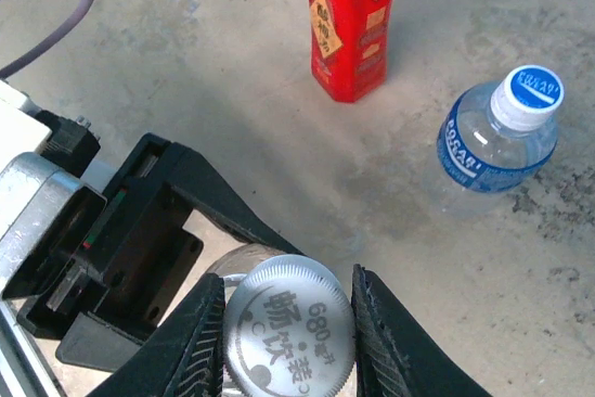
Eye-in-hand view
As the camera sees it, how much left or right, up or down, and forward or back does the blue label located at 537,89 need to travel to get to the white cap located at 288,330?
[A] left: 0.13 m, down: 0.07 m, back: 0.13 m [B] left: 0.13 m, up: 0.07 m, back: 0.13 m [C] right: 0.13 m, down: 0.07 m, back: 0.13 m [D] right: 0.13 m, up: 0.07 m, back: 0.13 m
A
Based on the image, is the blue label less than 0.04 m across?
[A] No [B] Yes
B
